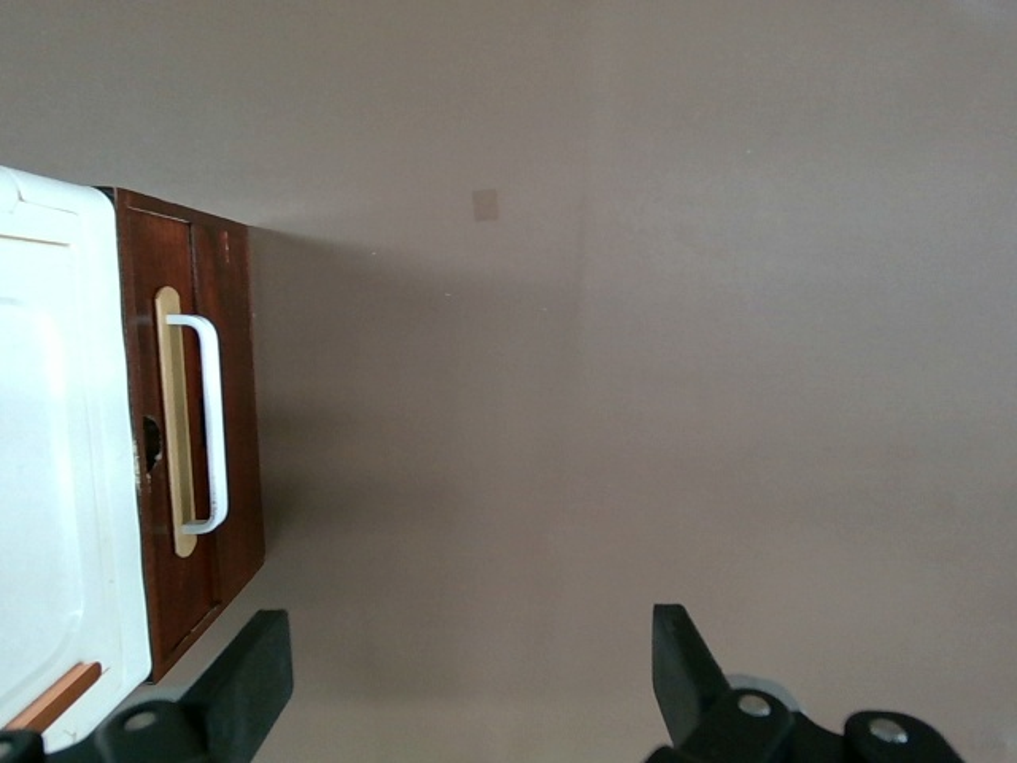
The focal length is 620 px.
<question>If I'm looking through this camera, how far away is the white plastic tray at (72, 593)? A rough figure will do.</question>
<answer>Approximately 0.36 meters.</answer>
